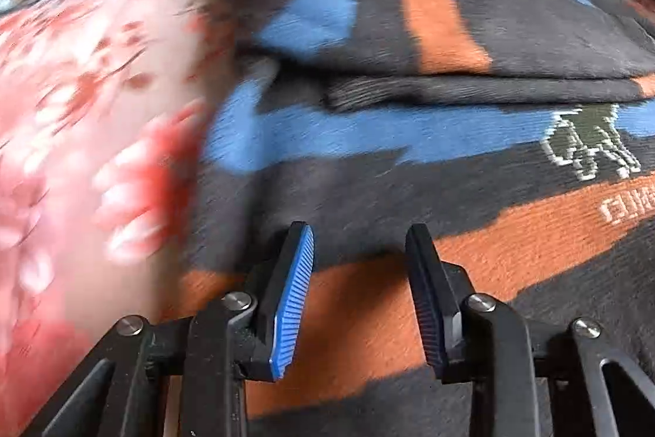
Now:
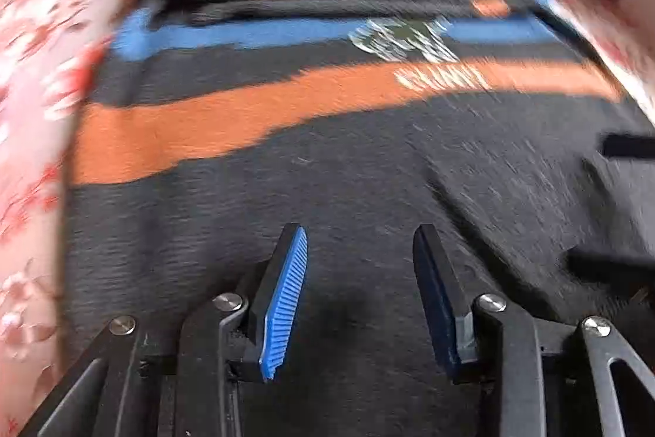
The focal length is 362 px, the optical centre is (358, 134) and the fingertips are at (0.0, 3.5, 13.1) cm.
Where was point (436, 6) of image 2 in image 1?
[610, 88]
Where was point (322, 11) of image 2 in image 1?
[500, 97]
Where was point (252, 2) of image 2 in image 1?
[414, 81]
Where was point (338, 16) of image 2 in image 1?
[516, 103]
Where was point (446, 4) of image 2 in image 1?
[618, 85]
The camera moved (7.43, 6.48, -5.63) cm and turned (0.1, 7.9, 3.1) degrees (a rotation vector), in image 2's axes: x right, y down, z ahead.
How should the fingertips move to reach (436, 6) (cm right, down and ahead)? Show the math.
Same point in image 1: (610, 88)
Lens distortion: too large to triangulate
Depth by eye ≈ 27.4 cm
Right of the camera ≈ 6.3 cm
Down from the camera ≈ -10.4 cm
Offset = (right, down, depth) - fingertips = (6.3, -10.4, 27.4) - (0.0, 3.5, 13.1) = (6.3, -13.9, 14.3) cm
Between the fingers? no
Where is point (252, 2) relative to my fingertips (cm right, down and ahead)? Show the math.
Same point in image 1: (414, 81)
Lens distortion: too large to triangulate
Depth by eye ≈ 22.7 cm
Right of the camera ≈ -7.2 cm
Down from the camera ≈ -9.0 cm
Offset = (right, down, depth) - fingertips = (-7.2, -9.0, 22.7) - (0.0, 3.5, 13.1) = (-7.2, -12.5, 9.6) cm
Between the fingers? no
